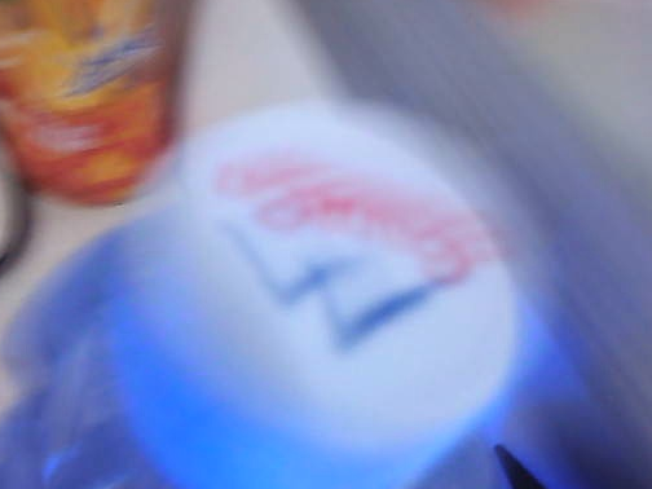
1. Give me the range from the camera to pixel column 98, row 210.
Approximately 10.3 inches.
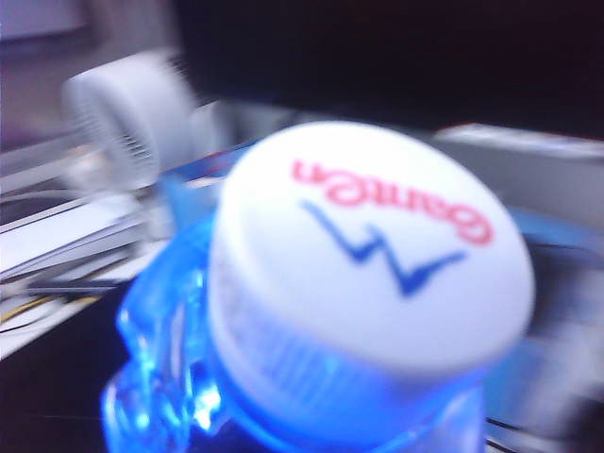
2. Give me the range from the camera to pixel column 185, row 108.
Approximately 25.0 inches.
